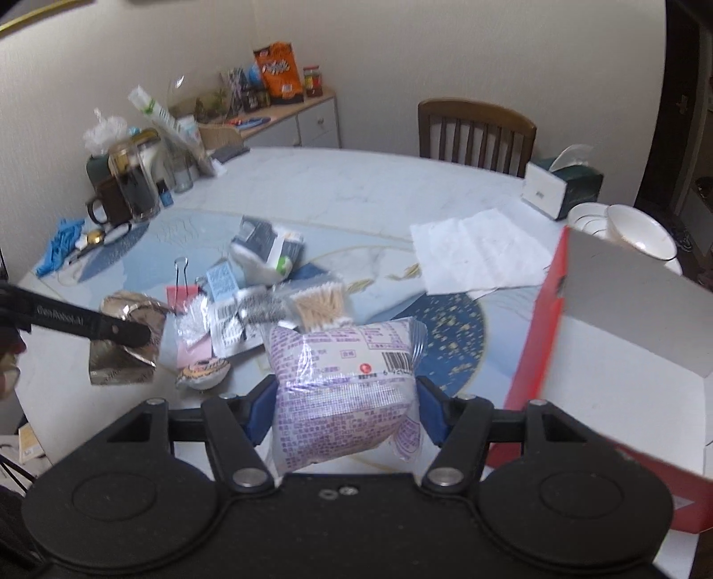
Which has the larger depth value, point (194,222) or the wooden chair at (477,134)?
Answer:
wooden chair at (477,134)
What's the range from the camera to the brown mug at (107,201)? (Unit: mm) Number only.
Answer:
546
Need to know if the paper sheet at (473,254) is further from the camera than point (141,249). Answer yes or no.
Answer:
No.
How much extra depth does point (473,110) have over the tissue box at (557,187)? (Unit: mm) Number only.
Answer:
562
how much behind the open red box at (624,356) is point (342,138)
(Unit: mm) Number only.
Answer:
1057
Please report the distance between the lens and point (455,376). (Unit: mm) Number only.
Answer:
292
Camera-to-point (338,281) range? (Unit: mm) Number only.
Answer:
387
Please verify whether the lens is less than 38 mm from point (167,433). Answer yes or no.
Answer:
No.
